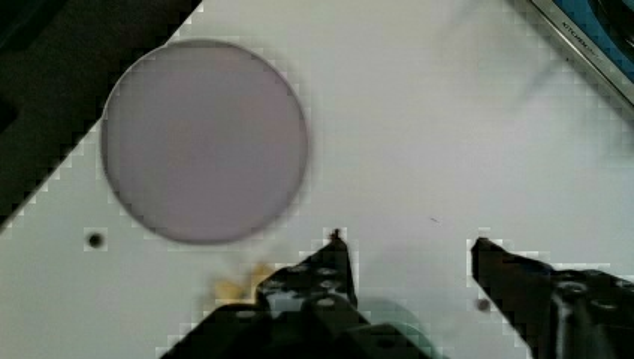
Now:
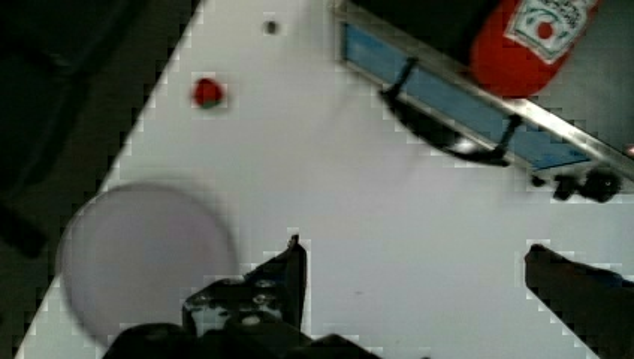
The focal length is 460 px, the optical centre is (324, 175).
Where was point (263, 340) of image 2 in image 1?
on the gripper
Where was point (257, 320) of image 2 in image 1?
on the gripper
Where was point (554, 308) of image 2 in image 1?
on the gripper
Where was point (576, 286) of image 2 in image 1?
on the gripper
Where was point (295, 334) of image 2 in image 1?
on the gripper
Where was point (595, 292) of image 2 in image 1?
on the gripper
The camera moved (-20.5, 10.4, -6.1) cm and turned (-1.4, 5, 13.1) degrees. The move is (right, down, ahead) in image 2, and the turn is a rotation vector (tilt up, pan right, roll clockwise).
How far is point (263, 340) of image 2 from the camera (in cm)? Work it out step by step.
In image 1: it moves with the camera, so can't triangulate
Estimated depth ≈ 9.4 cm
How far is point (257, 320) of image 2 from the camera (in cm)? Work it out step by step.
In image 1: it moves with the camera, so can't triangulate
Estimated depth ≈ 10.0 cm
